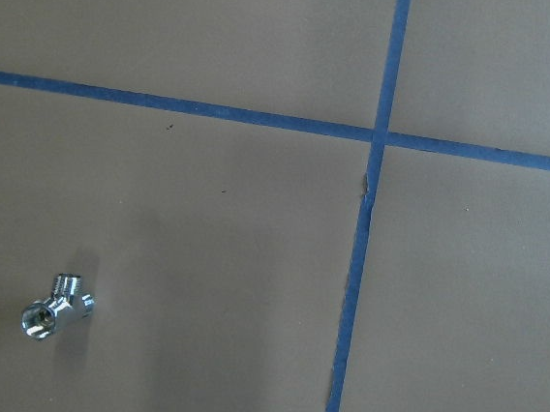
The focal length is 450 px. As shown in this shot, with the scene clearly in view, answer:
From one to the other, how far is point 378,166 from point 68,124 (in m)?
0.24

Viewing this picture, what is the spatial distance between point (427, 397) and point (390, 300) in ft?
0.25

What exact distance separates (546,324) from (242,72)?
296 millimetres

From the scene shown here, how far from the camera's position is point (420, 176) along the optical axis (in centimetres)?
33.3

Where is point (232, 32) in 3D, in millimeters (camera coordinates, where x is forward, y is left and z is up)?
(346, 32, 134)

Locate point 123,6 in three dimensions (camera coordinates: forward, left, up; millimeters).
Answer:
(353, 118, 156)

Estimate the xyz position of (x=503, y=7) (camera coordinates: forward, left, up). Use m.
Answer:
(0.330, -0.170, 0.148)

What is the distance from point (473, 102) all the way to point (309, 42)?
0.431ft

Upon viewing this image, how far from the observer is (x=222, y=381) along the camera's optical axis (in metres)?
0.34

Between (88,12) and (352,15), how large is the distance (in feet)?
0.68

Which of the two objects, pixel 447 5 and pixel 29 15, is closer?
pixel 447 5

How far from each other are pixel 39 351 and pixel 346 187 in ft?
0.89

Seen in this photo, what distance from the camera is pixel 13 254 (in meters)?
0.36

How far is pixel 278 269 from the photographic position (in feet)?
1.12

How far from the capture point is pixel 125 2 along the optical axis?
0.35 meters

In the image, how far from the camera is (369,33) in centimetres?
33.8

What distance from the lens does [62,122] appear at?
0.35 m

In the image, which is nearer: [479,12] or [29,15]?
[479,12]

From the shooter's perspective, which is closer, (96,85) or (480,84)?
(480,84)

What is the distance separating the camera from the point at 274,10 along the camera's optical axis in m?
0.34

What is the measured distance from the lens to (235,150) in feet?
1.13
